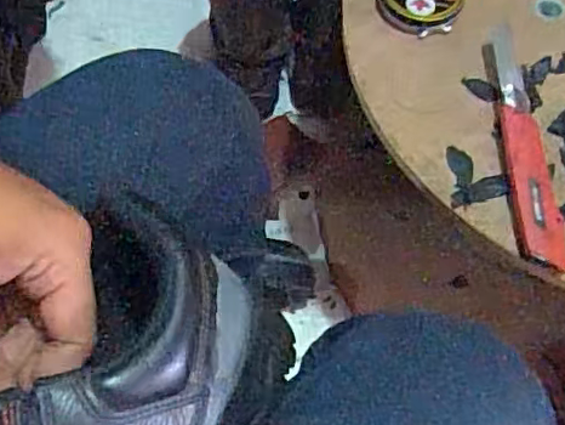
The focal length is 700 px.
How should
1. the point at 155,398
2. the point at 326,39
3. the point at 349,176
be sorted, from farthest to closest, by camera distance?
1. the point at 326,39
2. the point at 349,176
3. the point at 155,398

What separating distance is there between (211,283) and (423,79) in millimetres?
344

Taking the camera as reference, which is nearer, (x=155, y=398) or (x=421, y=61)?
(x=155, y=398)

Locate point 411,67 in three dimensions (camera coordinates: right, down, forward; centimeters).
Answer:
(10.6, -11.8, 58.5)

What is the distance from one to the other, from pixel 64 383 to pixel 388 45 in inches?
17.28

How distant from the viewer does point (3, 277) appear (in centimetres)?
27.0

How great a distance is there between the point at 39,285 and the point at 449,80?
1.337 feet

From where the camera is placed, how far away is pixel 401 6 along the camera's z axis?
0.60 meters

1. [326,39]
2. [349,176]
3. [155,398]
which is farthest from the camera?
[326,39]

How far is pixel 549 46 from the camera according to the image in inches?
23.70

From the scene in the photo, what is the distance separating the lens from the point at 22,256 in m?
0.27

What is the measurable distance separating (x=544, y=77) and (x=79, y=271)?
0.45m

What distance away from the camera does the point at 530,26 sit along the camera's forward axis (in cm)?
61.0

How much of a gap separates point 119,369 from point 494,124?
0.40 metres

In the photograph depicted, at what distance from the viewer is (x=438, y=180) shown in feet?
1.78

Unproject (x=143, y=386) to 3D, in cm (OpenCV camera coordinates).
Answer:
(-5.3, 6.6, 26.2)

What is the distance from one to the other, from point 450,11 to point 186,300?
16.41 inches

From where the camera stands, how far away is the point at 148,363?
0.871 feet

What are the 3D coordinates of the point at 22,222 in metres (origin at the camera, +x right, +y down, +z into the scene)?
(-0.099, 0.004, 0.265)

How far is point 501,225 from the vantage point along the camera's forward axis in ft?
1.70

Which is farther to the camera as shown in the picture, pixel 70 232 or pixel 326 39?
pixel 326 39

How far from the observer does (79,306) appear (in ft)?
0.91
